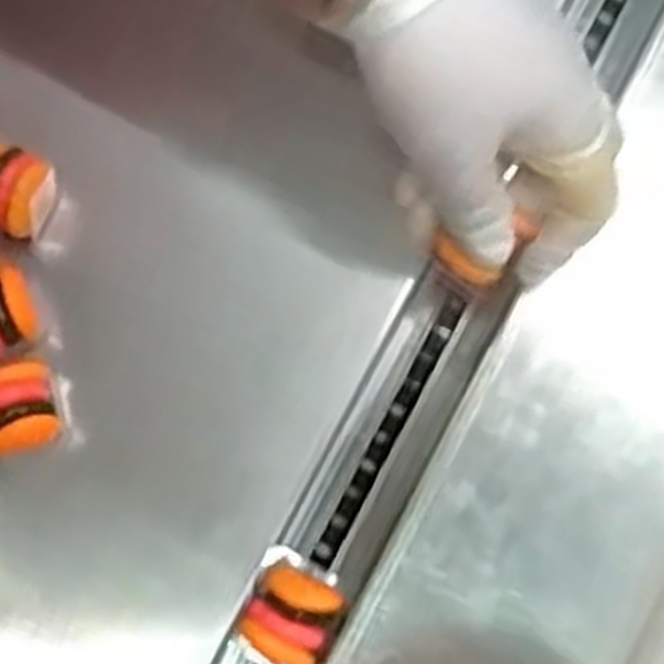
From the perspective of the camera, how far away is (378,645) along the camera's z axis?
0.434 meters

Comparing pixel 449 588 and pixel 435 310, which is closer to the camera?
pixel 449 588

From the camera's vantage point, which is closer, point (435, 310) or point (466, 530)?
point (466, 530)

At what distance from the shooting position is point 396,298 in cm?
45.0

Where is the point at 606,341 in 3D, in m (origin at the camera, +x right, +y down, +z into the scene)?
(0.102, 0.004, 0.461)

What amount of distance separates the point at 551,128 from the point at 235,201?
0.416 ft

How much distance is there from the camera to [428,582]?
432mm

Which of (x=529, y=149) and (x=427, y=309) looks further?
(x=427, y=309)

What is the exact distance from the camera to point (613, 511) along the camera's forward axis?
17.45 inches

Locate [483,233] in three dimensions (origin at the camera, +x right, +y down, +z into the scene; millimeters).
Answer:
(52, -34, 424)

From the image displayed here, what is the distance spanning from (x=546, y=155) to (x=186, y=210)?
0.144m

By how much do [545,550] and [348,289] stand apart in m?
0.118

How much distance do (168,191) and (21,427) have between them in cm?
11.4

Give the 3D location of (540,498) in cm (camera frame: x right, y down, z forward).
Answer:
(7.5, 6.1, 44.7)

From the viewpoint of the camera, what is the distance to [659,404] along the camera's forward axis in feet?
1.490

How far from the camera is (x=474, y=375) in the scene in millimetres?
458

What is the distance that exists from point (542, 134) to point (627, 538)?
0.147 meters

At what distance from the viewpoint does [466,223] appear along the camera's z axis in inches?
16.60

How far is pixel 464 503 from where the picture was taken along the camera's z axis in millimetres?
440

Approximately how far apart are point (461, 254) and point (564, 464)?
0.086 metres

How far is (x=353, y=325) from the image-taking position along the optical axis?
0.458 m
